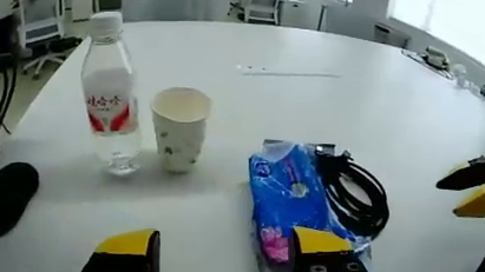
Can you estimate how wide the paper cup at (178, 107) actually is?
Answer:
It measures about 5.1 centimeters.
